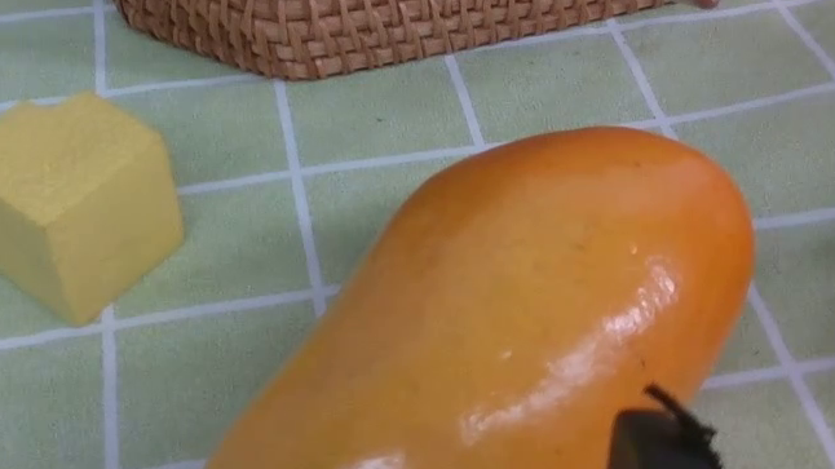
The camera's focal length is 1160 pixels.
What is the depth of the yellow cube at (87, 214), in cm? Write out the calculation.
Actual size ≈ 4.9 cm
Edges: (1, 113), (140, 277)
Size in the image = √((140 − 1)² + (277 − 113)²) = 215 px
Depth = focal length × actual size ÷ size in the image = 1160 × 4.9 ÷ 215 = 26.4 cm
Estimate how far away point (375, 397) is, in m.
0.194
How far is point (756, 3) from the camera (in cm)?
35.1
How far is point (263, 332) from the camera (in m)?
0.267
